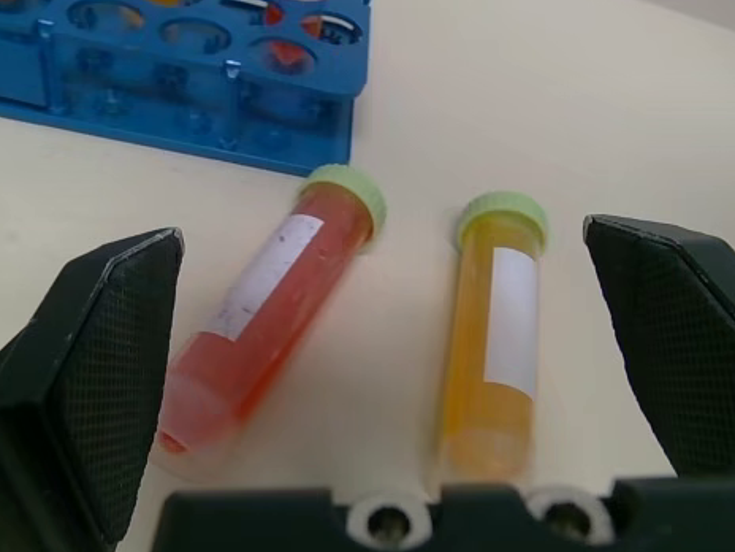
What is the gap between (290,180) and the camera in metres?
0.260

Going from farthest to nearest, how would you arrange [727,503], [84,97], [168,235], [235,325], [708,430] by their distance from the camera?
1. [84,97]
2. [235,325]
3. [168,235]
4. [708,430]
5. [727,503]

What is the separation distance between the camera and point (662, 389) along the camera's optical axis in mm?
85

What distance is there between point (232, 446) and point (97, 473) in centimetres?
12.2

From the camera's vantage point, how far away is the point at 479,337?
195mm

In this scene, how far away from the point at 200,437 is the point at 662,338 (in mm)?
118

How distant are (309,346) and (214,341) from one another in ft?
0.150

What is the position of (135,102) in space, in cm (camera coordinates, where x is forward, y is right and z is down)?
(24.9, -9.5, -7.1)

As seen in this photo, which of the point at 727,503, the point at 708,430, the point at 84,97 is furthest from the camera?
the point at 84,97

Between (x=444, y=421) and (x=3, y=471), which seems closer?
(x=3, y=471)

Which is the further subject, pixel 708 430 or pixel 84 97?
pixel 84 97

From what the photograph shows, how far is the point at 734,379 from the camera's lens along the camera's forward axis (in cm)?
7.0

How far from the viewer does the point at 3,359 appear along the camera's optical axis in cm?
6.3

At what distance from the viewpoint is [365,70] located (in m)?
0.246

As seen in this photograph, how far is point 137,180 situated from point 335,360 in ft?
0.346

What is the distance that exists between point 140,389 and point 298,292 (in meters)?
0.111

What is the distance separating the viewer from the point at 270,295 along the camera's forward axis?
18.6cm

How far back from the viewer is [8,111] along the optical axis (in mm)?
237

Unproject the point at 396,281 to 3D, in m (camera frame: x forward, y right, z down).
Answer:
(0.241, 0.011, 0.002)

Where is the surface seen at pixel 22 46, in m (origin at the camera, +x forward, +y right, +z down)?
(0.217, -0.126, -0.084)

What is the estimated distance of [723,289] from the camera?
2.90 inches

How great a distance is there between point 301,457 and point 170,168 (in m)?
0.127

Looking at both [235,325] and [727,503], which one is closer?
[727,503]
